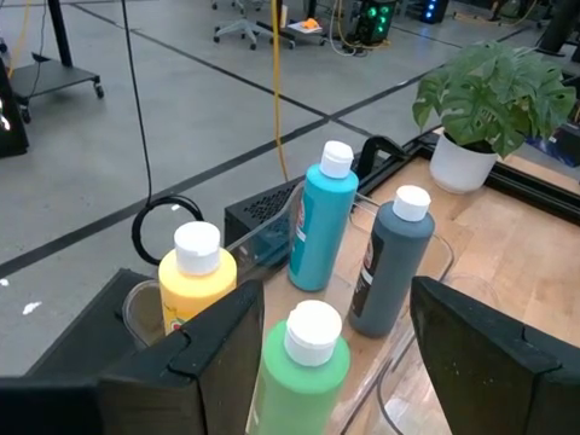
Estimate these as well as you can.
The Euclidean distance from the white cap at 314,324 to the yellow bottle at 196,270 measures eight centimetres.
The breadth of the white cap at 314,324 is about three centimetres.
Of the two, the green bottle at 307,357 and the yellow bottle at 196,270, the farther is the yellow bottle.
